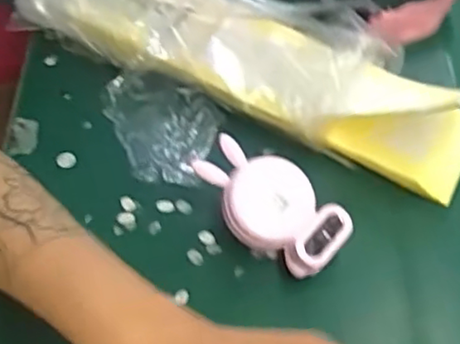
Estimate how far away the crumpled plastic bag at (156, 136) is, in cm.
39.2
